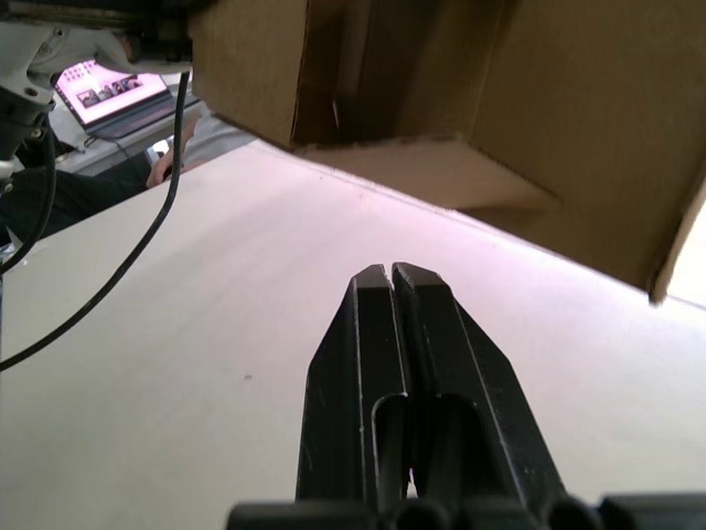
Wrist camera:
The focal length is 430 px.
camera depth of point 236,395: 0.273 meters
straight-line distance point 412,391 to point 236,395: 0.234 meters
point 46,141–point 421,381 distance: 0.326 meters
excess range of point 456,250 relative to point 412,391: 0.288 meters
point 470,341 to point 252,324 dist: 0.277 meters
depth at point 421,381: 0.064 meters
